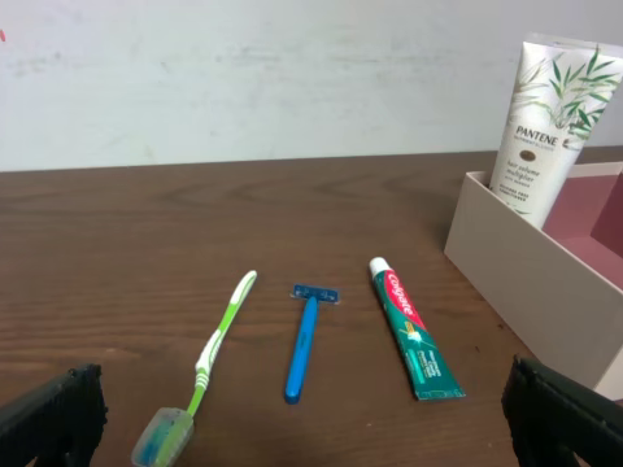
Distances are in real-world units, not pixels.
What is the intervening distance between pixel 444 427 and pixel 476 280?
0.16 meters

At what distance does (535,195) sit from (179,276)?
31.1 centimetres

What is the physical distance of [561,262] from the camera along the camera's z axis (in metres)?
0.30

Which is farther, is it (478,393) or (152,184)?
(152,184)

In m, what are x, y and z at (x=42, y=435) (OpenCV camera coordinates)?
(-0.050, 0.038, 0.076)

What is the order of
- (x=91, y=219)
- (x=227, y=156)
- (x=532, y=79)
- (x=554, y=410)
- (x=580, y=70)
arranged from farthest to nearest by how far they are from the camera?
(x=227, y=156), (x=91, y=219), (x=532, y=79), (x=580, y=70), (x=554, y=410)

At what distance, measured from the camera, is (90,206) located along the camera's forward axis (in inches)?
19.00

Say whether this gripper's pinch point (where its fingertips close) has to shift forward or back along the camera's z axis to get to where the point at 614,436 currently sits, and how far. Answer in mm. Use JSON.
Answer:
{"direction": "back", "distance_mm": 32}

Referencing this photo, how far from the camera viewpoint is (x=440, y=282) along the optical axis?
0.40 meters

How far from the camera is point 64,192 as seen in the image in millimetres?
506

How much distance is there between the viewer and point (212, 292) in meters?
0.37

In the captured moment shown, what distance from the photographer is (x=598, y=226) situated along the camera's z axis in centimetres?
47.1

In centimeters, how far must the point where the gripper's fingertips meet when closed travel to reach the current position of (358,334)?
25.2

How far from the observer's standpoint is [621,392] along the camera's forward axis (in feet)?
0.97

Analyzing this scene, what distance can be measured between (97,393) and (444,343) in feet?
0.95

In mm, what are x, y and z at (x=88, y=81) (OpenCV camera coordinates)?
(-276, -189, 509)

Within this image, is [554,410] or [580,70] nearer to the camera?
[554,410]

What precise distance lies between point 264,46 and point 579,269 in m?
0.43

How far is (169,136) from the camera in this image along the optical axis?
0.57 metres

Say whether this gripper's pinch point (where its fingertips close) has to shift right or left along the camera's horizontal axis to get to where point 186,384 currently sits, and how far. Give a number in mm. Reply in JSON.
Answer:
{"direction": "left", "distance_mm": 83}

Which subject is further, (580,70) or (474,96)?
(474,96)

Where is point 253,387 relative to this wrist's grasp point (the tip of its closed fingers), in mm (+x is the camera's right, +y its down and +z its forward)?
(-36, 73, 196)

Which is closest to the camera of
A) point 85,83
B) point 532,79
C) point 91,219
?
point 532,79

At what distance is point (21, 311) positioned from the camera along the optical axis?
1.099 feet

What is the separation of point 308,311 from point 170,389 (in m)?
0.12

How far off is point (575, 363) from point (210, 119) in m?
0.49

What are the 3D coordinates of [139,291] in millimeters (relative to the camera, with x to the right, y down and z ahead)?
(-152, 51, 367)
